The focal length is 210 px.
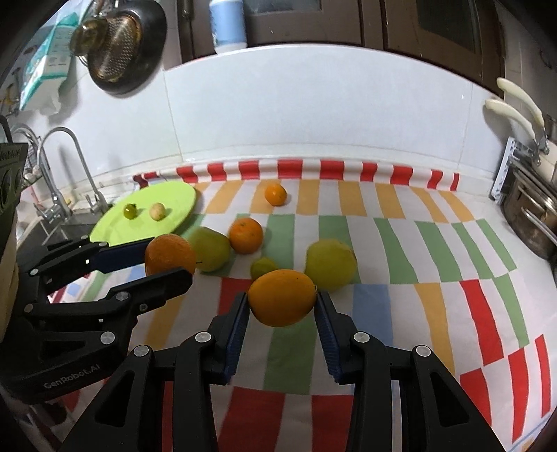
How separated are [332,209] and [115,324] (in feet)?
0.952

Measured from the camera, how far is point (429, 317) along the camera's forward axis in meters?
0.166

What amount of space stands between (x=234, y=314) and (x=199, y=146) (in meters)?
0.385

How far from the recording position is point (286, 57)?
0.252 meters

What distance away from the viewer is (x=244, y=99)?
30.9 cm

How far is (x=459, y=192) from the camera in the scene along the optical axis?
33.0cm

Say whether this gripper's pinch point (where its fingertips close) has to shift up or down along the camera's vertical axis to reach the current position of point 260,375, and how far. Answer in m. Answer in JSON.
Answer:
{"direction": "down", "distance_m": 0.072}

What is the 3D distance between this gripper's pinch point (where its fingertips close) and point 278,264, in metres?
0.106

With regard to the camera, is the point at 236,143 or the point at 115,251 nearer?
the point at 115,251

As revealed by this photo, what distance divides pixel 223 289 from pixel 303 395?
13.1cm

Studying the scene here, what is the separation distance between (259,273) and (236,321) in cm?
11.2

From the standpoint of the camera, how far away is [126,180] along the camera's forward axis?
42.4cm

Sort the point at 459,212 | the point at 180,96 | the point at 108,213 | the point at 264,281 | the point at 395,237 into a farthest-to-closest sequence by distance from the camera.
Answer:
the point at 108,213, the point at 180,96, the point at 459,212, the point at 395,237, the point at 264,281

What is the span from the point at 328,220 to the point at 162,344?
25.0cm

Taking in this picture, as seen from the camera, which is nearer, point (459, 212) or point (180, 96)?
point (459, 212)

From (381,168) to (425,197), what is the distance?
99mm

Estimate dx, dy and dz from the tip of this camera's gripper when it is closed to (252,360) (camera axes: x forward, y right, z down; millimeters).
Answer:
(27, -25, 64)

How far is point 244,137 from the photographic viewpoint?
0.360m

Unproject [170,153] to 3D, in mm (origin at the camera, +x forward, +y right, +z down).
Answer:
(388, -237, -185)

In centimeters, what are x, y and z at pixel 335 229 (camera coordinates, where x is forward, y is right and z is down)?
(27.2, 6.9, -1.3)

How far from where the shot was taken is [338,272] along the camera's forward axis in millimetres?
179

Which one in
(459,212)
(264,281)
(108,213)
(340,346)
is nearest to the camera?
(340,346)

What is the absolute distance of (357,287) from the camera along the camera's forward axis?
0.670 feet

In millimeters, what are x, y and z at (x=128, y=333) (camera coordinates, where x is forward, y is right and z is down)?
(71, -68, 42)

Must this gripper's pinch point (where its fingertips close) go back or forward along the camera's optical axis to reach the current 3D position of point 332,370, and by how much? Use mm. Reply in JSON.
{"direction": "back", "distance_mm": 57}

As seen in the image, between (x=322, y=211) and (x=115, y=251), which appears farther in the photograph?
(x=322, y=211)

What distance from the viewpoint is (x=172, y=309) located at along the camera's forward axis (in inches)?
7.63
